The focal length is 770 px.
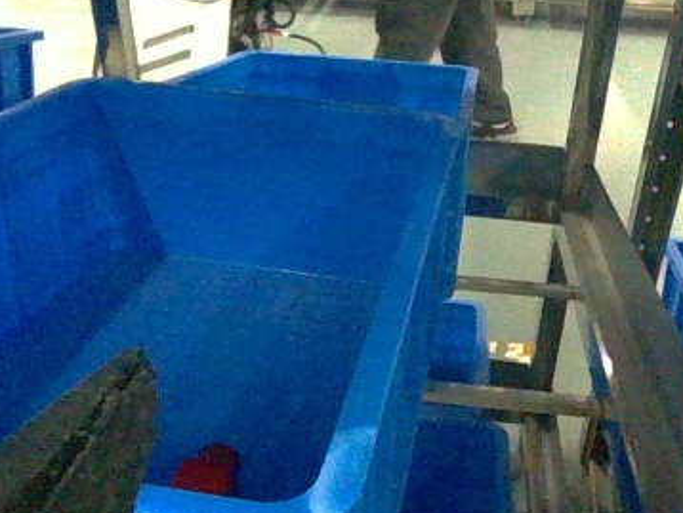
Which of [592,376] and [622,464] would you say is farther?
[592,376]

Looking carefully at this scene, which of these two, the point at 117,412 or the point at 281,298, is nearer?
the point at 117,412

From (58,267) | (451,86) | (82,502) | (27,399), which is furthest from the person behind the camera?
(451,86)

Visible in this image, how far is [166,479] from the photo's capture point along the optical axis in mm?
485

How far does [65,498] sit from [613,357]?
0.66 meters

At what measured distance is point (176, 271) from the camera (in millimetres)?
702

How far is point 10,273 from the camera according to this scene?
1.940 ft

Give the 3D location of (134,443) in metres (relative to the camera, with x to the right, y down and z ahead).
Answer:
(-0.025, 0.023, 0.098)

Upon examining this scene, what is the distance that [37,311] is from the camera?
633 millimetres

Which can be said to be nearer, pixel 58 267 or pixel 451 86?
pixel 58 267

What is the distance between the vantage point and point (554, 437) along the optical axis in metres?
1.21

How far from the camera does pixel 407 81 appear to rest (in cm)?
104.7

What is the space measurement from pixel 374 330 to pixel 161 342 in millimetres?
321

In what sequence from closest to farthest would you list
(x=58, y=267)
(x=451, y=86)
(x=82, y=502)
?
(x=82, y=502) → (x=58, y=267) → (x=451, y=86)

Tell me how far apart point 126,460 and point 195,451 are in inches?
16.80

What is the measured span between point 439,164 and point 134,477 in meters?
0.44

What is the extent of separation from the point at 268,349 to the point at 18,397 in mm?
174

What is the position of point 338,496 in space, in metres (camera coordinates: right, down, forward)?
(-0.001, 0.076, 0.247)

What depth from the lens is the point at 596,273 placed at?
86.1 centimetres

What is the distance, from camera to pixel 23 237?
60.0cm

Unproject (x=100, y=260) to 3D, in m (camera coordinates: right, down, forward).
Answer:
(-0.216, 0.002, 0.712)

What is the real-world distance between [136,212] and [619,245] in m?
0.52

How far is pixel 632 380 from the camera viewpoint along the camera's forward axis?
0.64 m
